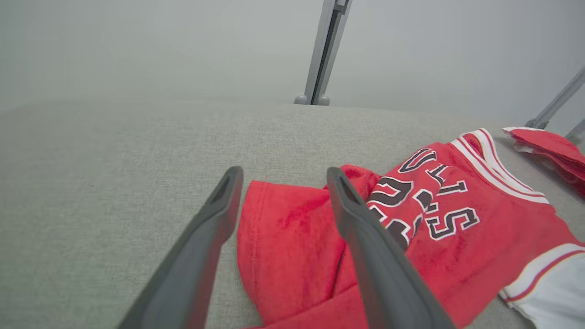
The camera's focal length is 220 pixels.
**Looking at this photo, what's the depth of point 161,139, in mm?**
280

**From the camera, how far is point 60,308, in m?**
0.139

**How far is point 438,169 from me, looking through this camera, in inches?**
9.6

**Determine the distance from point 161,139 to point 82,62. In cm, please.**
47.5

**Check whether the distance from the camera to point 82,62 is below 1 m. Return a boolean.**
True

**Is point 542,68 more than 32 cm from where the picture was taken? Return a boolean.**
True

